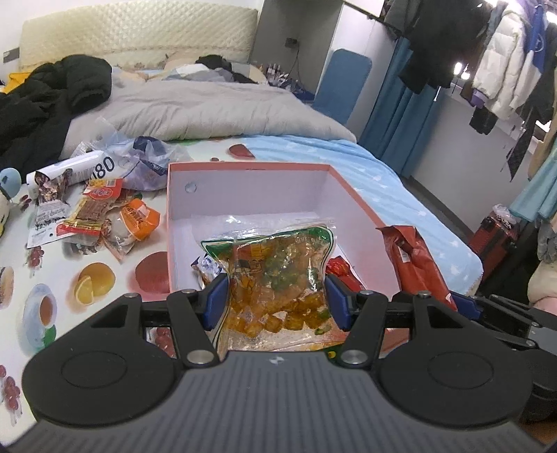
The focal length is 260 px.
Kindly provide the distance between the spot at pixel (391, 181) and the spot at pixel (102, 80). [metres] 0.954 m
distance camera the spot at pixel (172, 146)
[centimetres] 51.5 cm
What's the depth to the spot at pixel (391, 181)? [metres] 0.802 m
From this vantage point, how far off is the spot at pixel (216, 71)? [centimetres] 114.2 cm
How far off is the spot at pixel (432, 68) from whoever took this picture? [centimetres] 100.2 cm
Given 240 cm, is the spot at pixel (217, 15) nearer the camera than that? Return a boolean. True
